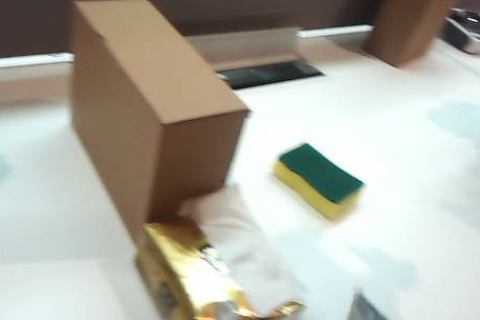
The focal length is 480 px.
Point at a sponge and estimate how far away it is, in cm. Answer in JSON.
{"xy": [324, 186], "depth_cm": 60.3}
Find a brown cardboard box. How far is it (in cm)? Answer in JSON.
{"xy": [156, 119], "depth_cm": 40.0}
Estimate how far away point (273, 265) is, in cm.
45.3
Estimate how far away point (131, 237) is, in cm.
50.3
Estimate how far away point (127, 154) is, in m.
0.47
